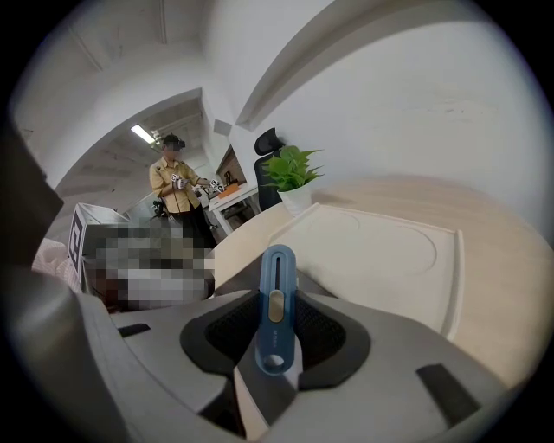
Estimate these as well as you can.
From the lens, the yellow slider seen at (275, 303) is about 9.6 centimetres away.
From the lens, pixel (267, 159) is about 110.2 centimetres away.
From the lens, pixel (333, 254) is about 15.4 centimetres away.
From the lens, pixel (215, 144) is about 268.4 centimetres away.
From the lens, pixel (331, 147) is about 66.7 centimetres away.
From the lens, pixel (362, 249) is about 14.1 centimetres away.
